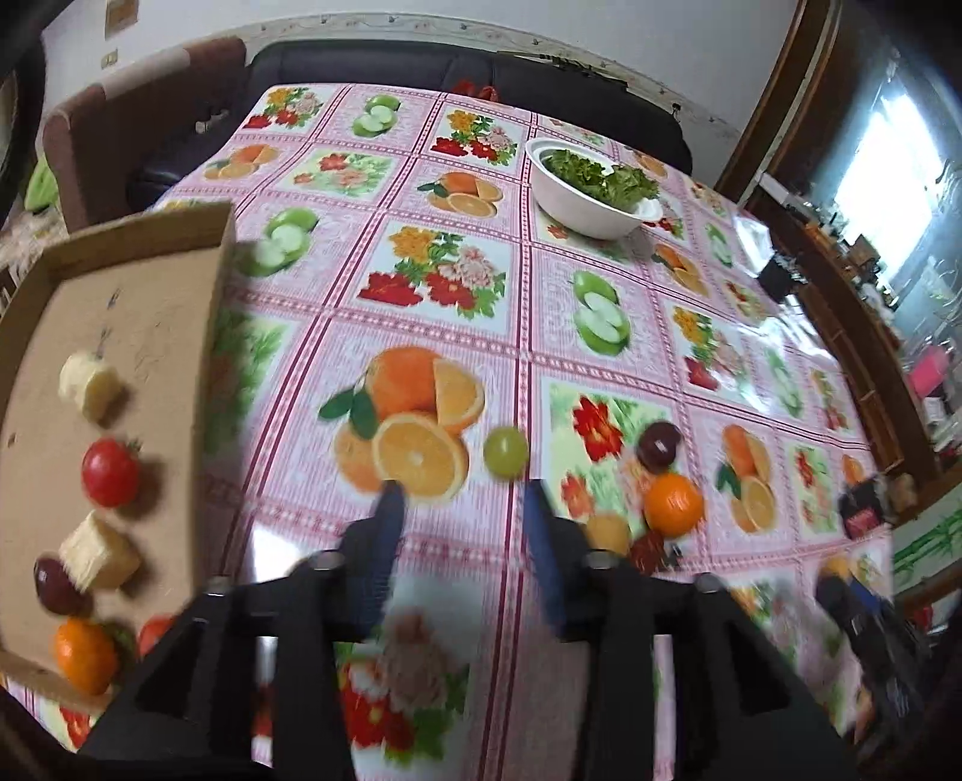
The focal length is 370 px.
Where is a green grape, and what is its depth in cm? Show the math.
Location: (507, 452)
Opposite edges: (506, 426), (506, 481)
Span in pixels = 481 - 426 = 55 px
True span ≈ 2.7 cm
Distance from the camera = focal length · true span / span in pixels = 370 · 2.7 / 55 = 18.2 cm
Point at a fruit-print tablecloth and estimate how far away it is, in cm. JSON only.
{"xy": [433, 277], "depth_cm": 24.5}
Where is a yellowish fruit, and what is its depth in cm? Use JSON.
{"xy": [608, 532], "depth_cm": 14.9}
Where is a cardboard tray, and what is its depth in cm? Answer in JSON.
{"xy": [151, 325], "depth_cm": 16.8}
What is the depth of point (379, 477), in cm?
16.5
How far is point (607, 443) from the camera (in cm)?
20.3
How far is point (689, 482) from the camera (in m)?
0.163
